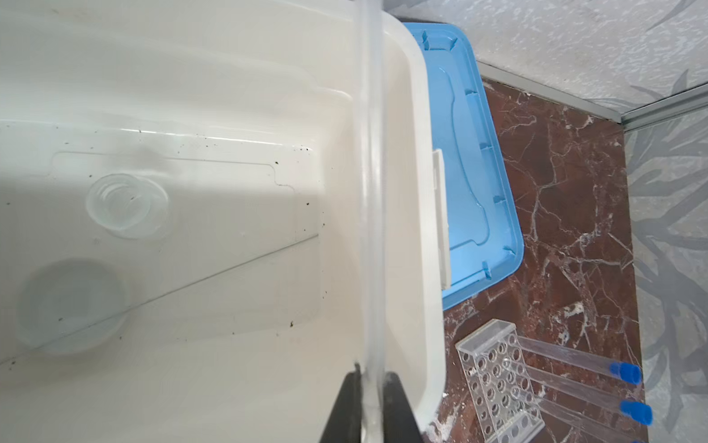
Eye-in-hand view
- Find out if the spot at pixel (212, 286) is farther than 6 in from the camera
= Yes
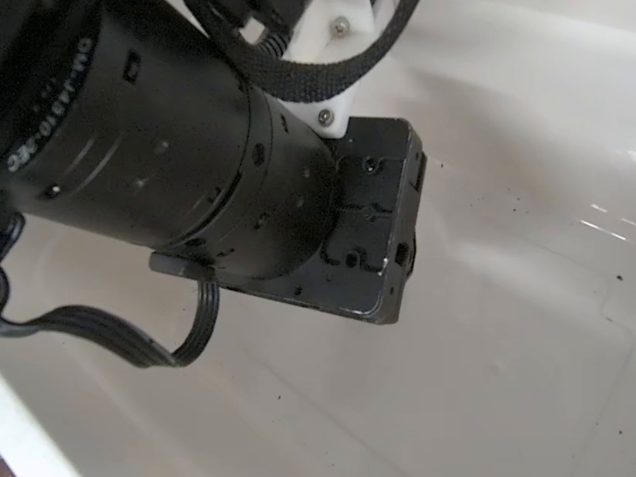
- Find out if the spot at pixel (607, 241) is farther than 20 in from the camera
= No
